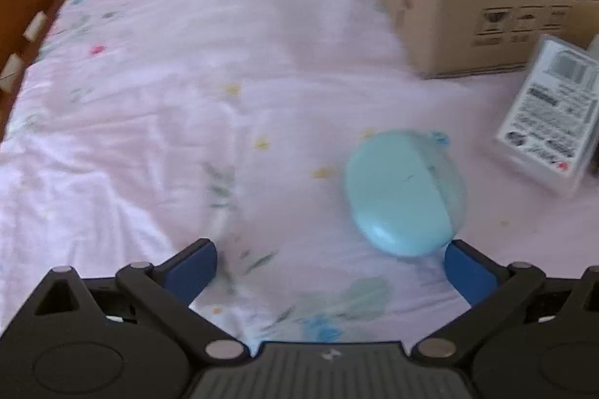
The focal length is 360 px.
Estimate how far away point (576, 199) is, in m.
0.16
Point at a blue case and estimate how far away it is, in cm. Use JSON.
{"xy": [402, 193], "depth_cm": 14.3}
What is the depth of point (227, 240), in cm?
15.1
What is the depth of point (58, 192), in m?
0.16
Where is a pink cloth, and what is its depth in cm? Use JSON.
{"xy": [150, 103], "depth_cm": 19.5}
